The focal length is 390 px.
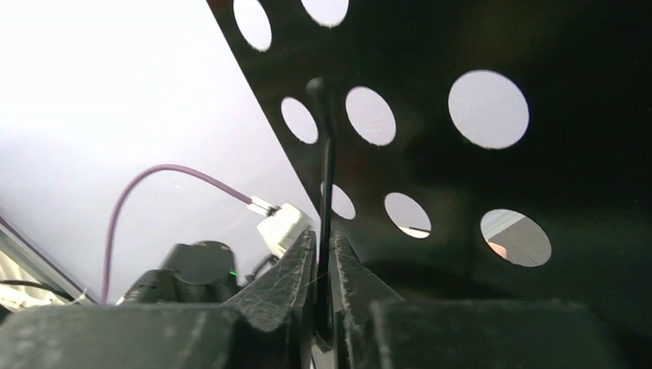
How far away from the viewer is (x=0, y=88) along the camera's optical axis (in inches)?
22.24

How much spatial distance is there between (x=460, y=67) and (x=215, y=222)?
2.219 ft

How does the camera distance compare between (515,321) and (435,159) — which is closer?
(515,321)

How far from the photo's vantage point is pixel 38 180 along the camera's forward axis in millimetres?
622

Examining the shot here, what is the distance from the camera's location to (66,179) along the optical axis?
0.633 meters

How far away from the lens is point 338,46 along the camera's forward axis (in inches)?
5.18

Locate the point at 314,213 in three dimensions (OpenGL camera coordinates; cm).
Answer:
(-2.3, -5.9, -76.8)

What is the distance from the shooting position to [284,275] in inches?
3.89

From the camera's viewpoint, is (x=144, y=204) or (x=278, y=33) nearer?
(x=278, y=33)

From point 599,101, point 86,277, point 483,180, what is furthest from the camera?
point 86,277

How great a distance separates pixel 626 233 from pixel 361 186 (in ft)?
0.314

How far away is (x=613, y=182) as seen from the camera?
0.088 m

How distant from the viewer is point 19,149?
23.59 inches

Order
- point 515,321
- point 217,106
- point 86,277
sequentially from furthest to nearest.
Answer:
point 86,277 → point 217,106 → point 515,321

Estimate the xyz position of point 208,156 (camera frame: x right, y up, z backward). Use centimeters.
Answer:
(-20.4, 4.8, -67.7)

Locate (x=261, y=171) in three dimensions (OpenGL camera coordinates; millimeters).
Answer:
(-117, 22, -710)

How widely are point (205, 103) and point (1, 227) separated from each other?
38.5cm

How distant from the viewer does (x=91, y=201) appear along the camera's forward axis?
65.6 cm

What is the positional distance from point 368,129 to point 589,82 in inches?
2.94

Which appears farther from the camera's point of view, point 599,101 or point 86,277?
point 86,277

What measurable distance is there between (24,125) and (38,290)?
27.6 centimetres

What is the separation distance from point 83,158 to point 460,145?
67.2cm

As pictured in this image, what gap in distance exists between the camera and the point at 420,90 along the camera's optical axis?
0.117 meters
